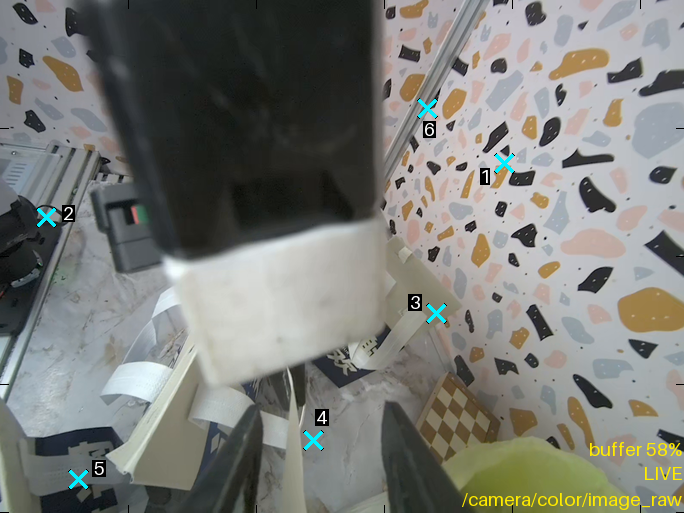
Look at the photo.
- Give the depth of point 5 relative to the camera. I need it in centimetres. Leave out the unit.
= 21.9
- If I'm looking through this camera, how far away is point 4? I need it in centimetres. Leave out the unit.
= 44.4
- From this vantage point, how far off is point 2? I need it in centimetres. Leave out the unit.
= 48.6
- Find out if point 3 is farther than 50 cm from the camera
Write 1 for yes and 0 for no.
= 0
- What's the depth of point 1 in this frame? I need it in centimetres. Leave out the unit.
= 56.6
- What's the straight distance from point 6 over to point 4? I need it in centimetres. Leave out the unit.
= 73.2
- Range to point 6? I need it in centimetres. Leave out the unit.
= 74.0
